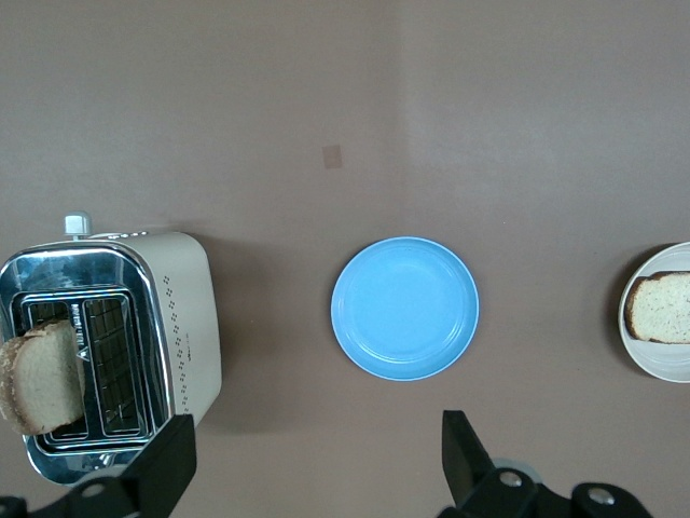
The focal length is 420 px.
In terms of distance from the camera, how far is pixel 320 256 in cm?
57.3

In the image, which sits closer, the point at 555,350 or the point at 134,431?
the point at 134,431

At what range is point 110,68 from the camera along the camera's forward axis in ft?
1.760

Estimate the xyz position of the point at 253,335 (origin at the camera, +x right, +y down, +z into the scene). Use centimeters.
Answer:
(-13.3, 10.0, 58.7)

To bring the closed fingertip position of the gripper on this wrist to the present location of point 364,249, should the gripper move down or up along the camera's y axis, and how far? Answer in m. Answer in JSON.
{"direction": "up", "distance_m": 0.080}

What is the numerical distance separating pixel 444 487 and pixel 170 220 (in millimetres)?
553

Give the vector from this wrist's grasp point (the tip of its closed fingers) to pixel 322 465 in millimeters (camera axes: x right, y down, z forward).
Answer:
(-28, 237, 452)

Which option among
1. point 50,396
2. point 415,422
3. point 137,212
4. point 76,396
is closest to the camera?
point 50,396

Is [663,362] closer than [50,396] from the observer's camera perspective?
No

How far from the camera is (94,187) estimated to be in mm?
557

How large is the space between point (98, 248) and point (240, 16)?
1.136 feet

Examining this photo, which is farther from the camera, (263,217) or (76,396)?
(263,217)

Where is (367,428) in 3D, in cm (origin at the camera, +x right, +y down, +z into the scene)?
(2.7, 24.1, 60.8)

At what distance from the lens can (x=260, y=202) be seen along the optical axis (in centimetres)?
56.2

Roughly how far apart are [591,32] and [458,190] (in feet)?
0.852

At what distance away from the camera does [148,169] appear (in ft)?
1.820

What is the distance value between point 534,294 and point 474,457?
0.516 m

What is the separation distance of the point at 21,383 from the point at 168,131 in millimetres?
339

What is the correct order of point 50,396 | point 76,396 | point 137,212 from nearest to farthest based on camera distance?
point 50,396 < point 76,396 < point 137,212

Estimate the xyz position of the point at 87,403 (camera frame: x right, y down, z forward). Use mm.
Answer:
(-257, 137, 408)

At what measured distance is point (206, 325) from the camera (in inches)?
20.54

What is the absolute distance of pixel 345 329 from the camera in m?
0.572

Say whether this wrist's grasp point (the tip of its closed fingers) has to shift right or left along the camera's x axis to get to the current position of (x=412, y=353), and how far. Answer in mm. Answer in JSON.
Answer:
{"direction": "right", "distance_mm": 100}

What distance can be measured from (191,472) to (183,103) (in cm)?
51.4

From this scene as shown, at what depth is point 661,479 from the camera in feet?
2.038

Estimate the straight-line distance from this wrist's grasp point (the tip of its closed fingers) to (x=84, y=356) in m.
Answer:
0.341

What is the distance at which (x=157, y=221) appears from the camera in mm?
564
